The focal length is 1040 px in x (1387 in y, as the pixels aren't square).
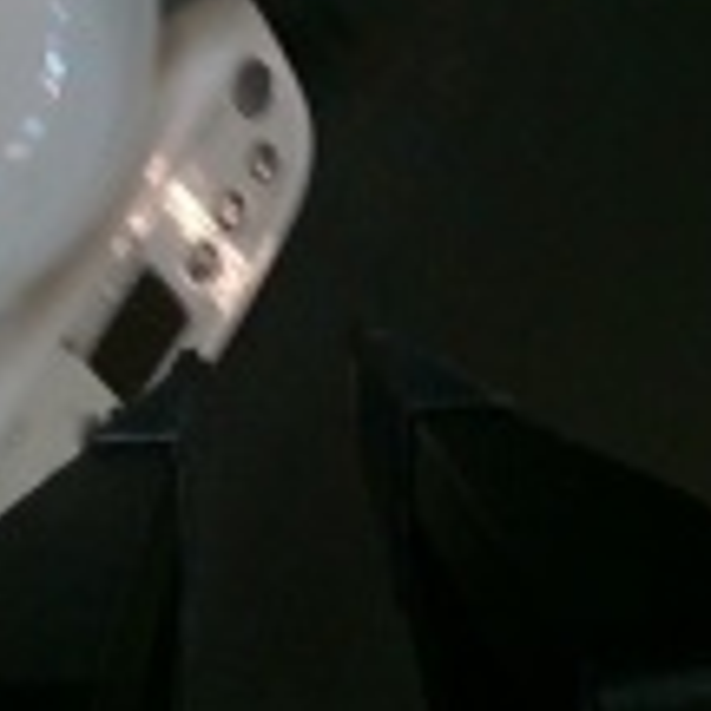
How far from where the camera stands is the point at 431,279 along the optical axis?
0.310m

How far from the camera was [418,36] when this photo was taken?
30.6cm

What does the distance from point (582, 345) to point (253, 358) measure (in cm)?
10.3

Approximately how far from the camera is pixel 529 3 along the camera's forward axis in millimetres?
316

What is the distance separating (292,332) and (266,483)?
1.32 inches

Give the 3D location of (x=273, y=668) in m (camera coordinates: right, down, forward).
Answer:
(-0.024, 0.067, 0.302)

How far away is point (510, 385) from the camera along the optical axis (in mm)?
319

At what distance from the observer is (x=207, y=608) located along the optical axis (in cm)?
29.6

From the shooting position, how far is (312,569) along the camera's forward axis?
30.4 centimetres

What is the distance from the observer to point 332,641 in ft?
1.005

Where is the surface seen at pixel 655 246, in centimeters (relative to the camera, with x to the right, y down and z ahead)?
(9.3, -2.6, 33.1)

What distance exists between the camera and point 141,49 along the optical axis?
24.7cm

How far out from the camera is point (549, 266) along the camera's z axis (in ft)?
1.053

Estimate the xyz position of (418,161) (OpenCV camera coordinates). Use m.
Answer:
(0.018, -0.044, 0.308)
